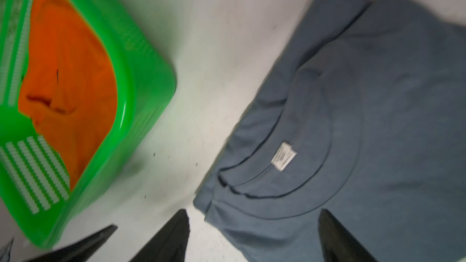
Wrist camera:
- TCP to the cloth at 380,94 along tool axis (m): 0.086
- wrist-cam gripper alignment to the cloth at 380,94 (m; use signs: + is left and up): (-0.112, 0.037)
